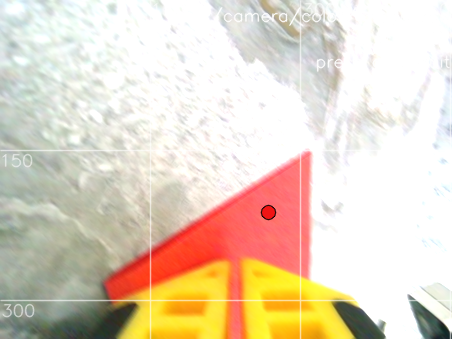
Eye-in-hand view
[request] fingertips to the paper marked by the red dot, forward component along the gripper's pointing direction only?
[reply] 2.3 centimetres.
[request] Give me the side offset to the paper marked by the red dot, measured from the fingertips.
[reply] Right 1.4 centimetres.
